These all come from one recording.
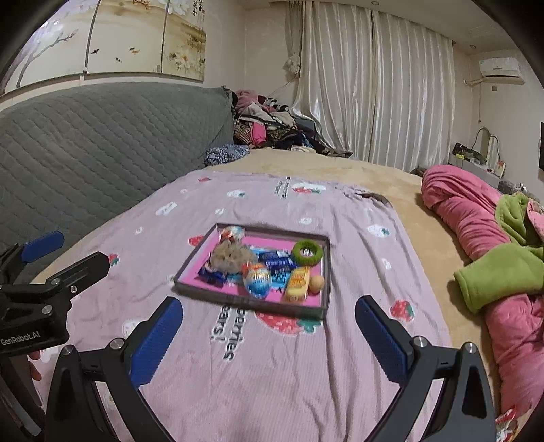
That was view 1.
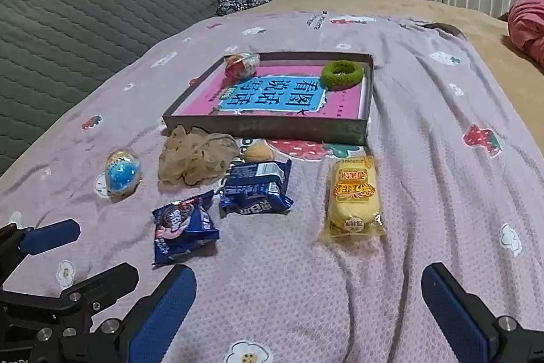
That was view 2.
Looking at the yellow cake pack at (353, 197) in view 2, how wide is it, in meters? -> 0.042
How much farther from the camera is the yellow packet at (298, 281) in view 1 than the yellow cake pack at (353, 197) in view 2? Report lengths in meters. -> 0.160
